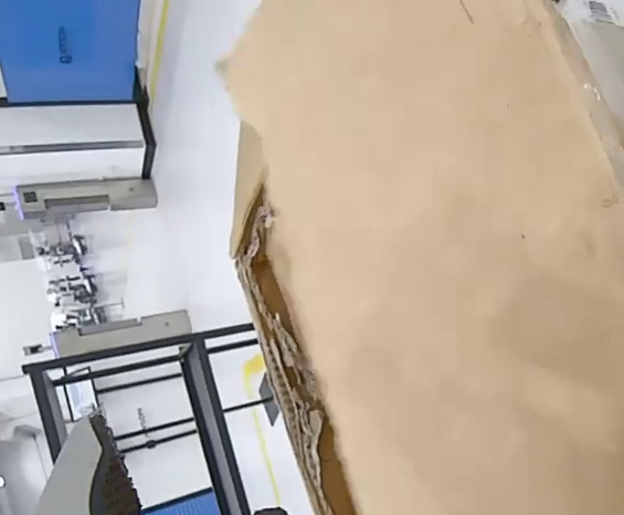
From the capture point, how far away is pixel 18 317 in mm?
5736

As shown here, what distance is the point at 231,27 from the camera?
2877 millimetres

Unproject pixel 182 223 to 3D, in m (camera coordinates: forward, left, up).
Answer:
(4.678, 1.077, 0.239)

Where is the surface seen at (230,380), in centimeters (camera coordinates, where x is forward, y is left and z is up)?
(369.3, 60.8, -84.6)

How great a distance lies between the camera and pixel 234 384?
3.694 m

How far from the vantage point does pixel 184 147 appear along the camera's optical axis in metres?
4.198

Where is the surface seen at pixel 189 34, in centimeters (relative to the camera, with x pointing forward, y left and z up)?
(358.0, 73.1, 128.6)

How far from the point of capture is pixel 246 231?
1.298 feet

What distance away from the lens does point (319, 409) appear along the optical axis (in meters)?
0.370

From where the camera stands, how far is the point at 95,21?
13.411 feet

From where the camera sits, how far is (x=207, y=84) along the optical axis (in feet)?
11.169

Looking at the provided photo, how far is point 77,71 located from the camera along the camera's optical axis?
4.539 meters
